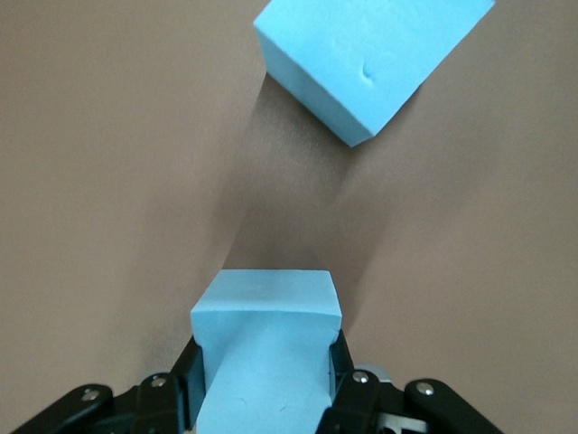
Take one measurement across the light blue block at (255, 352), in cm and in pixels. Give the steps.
Actual size ≈ 4.9 cm
Edge pixels: (203, 352), (328, 352)
Size in pixels = 328 - 203 = 125 px
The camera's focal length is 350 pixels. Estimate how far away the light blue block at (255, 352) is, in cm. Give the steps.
Distance from the camera = focal length · actual size / size in pixels = 350 · 4.9 / 125 = 13.7 cm
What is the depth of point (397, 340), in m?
0.198
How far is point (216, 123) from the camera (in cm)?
18.4
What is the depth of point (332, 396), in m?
0.129
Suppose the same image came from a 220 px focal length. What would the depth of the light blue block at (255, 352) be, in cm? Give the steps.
Distance from the camera = focal length · actual size / size in pixels = 220 · 4.9 / 125 = 8.6 cm
